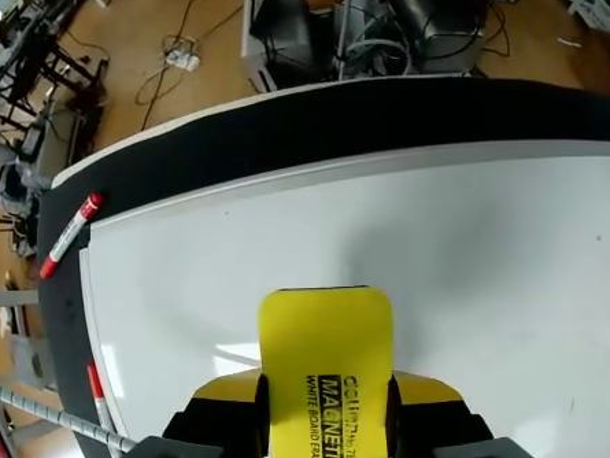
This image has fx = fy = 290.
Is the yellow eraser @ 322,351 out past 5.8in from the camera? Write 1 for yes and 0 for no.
0

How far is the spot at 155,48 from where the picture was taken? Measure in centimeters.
around 130.1cm

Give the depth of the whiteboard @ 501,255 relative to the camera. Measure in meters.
around 0.174m

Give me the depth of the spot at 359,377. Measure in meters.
around 0.086m

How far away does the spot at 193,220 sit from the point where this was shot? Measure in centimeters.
around 21.5cm

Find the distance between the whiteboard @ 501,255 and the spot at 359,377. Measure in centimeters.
around 15.5cm

